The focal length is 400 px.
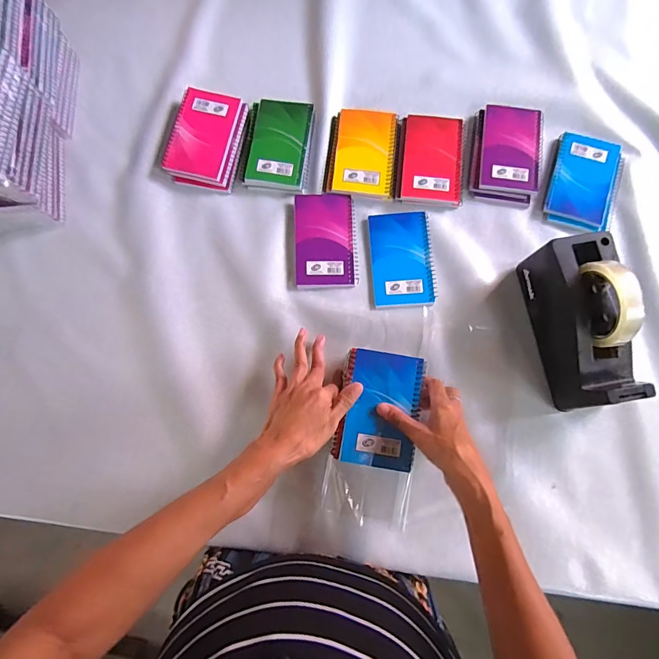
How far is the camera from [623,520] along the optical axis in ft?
1.599

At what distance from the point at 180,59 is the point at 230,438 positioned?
58.2cm

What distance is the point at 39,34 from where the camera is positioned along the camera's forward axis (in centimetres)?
51.8

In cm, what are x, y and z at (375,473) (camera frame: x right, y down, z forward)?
(5.8, 18.1, 49.6)

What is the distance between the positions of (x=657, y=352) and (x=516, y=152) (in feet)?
1.095

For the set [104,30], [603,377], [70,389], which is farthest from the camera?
[104,30]

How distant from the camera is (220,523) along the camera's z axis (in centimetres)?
36.1

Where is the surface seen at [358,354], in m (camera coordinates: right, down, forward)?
(0.034, 0.030, 0.468)

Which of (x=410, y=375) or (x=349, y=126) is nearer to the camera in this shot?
(x=410, y=375)

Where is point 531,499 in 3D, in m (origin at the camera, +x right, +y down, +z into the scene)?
(0.249, 0.210, 0.489)

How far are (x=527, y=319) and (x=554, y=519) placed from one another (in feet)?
0.825

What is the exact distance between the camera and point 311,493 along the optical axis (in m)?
0.489

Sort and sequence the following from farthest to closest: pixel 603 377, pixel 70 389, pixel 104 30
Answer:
pixel 104 30 > pixel 70 389 > pixel 603 377

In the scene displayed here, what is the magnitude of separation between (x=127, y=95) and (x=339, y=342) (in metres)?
0.496

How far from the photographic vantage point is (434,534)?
488mm

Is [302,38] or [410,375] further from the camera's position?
[302,38]

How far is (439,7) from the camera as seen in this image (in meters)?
0.629

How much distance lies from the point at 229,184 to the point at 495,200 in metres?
0.383

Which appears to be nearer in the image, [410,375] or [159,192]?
[410,375]

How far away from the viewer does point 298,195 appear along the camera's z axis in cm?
55.8

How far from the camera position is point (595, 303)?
446 millimetres

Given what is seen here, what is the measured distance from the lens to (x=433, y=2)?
63.1 cm

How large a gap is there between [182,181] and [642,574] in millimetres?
784
